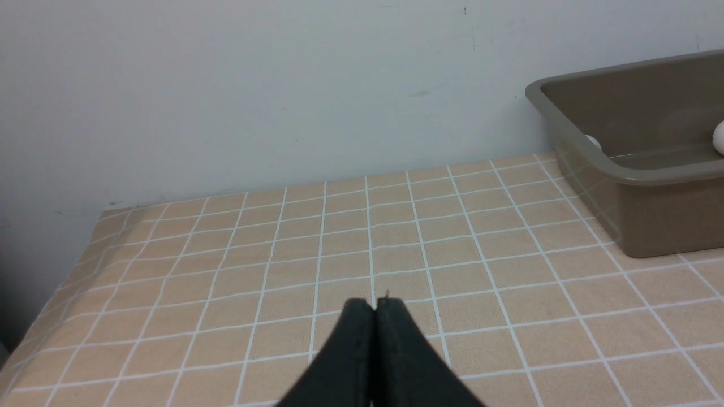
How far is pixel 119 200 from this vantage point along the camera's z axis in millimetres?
624

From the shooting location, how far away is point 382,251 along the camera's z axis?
46.0cm

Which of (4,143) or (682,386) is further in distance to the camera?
(4,143)

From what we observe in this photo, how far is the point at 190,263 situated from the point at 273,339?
0.498 feet

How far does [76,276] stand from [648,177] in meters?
0.50

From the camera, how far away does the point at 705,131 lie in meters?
0.53

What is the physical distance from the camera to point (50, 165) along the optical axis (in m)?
0.60

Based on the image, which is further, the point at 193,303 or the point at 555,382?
the point at 193,303

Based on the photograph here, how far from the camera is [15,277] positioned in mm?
685

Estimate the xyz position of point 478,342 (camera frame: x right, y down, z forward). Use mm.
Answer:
(79, 92, 351)

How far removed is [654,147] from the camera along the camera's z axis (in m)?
0.54

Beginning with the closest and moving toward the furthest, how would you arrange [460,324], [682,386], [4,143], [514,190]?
[682,386] → [460,324] → [514,190] → [4,143]

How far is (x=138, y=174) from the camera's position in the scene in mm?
607

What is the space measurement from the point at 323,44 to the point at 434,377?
49.3 centimetres

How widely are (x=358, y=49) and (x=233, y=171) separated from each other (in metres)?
0.21

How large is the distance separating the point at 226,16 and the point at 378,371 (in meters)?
0.50

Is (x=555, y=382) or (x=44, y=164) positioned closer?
(x=555, y=382)

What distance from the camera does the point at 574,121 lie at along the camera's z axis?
1.733 feet

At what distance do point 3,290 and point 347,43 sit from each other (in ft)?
1.89

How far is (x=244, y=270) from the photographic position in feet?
1.53

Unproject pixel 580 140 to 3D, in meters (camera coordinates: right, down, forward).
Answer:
(0.168, -0.054, 0.399)

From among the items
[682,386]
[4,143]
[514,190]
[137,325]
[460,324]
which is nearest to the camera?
[682,386]

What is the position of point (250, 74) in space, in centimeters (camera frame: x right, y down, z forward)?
(-12.1, -14.5, 54.7)
